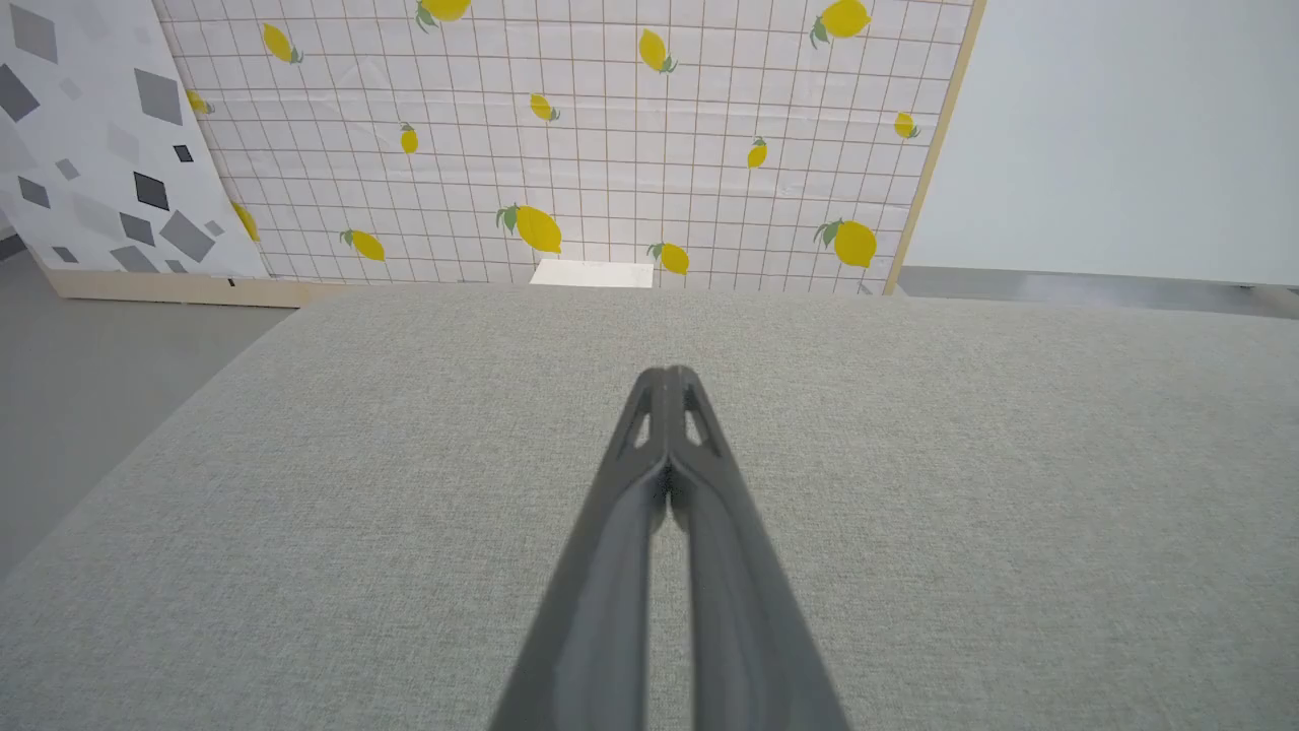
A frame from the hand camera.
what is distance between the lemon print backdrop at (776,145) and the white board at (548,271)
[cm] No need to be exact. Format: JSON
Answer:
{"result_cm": 47}
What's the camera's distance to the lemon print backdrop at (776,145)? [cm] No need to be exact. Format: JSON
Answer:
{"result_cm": 83}
